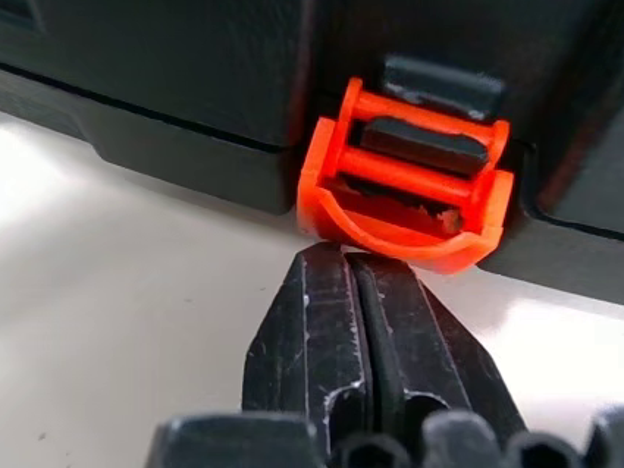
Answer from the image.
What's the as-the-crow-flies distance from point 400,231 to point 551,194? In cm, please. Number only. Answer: 2
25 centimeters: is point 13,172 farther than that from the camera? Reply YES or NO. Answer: NO
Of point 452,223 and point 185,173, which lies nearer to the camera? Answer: point 452,223
